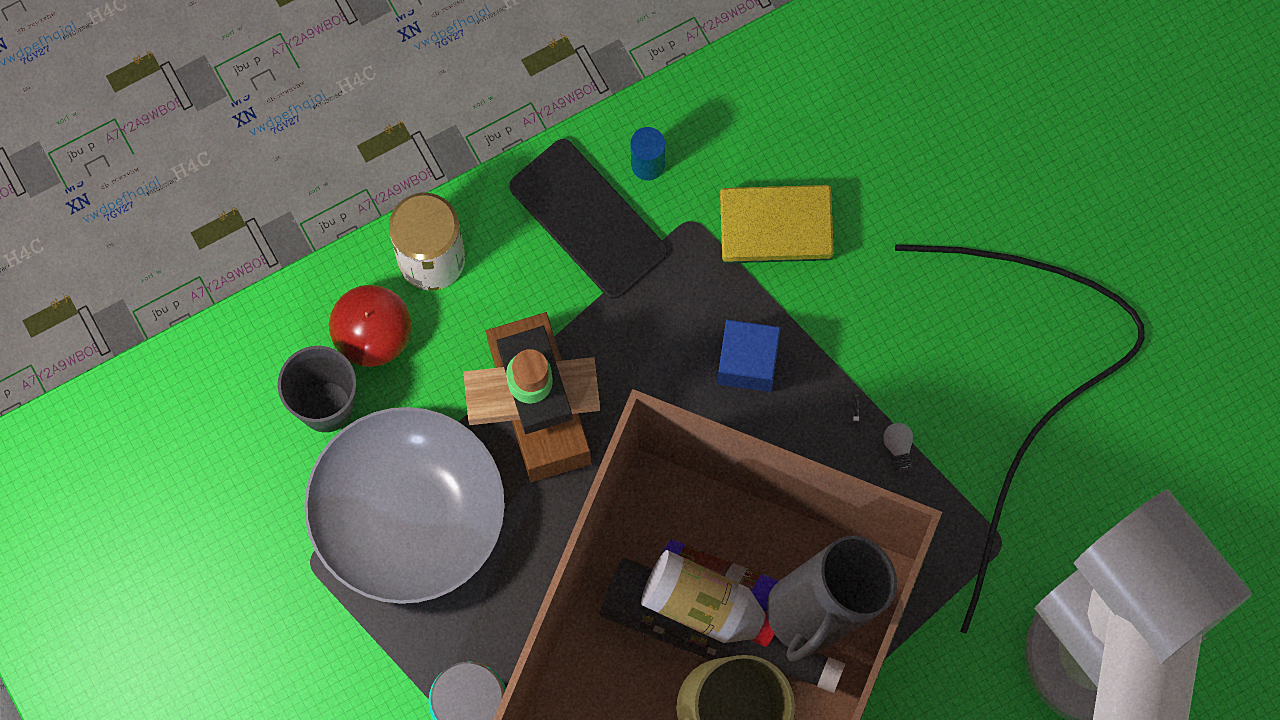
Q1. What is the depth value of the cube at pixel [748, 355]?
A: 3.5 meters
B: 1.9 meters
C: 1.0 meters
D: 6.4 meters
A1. A: 3.5 meters

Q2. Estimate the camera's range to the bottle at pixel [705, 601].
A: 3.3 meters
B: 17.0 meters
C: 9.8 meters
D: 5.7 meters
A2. A: 3.3 meters

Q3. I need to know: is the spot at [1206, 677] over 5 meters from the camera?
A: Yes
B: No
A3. B: No

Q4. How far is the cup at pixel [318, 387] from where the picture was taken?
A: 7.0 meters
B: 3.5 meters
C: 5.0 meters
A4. B: 3.5 meters

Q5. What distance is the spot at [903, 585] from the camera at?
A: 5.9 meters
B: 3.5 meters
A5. B: 3.5 meters

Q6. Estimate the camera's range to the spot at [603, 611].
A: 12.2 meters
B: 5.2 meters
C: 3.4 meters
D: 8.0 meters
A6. C: 3.4 meters

